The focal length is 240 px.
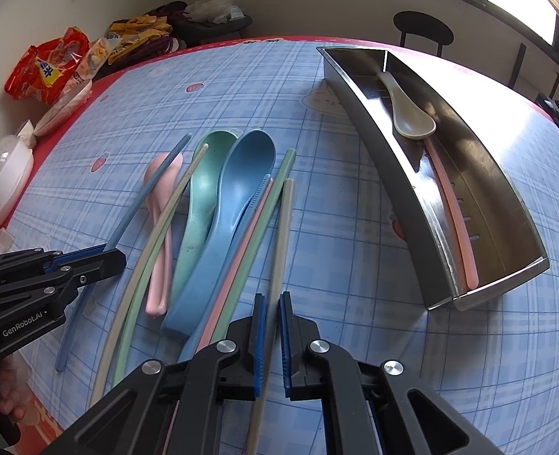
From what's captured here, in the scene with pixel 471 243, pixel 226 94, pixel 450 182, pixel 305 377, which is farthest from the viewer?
pixel 226 94

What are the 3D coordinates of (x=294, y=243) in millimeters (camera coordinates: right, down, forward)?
(9, 9, 147)

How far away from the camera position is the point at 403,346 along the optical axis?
0.356 ft

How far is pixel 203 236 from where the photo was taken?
0.440 feet

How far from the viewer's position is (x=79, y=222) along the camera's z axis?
18.0cm

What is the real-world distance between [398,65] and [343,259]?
0.237m

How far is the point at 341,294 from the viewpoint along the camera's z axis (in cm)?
12.8

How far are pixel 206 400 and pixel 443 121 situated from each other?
0.813 ft

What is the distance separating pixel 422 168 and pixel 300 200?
4.19 inches

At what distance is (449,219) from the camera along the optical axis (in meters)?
0.142

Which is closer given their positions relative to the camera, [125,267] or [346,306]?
[346,306]

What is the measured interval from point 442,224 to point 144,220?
221 mm

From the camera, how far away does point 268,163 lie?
0.543 ft

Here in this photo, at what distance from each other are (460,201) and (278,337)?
165mm

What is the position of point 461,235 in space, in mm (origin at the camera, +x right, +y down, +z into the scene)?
(127, 4, 133)

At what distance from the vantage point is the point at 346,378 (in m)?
0.059

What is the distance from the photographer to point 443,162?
0.169 meters

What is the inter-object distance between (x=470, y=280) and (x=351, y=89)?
162mm

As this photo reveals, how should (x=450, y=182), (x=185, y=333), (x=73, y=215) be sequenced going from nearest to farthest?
(x=185, y=333), (x=450, y=182), (x=73, y=215)

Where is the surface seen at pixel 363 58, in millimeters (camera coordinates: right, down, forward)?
(102, -204, 228)

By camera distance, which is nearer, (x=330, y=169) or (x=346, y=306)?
(x=346, y=306)

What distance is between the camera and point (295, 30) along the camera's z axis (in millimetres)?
829

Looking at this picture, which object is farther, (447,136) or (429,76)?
(429,76)
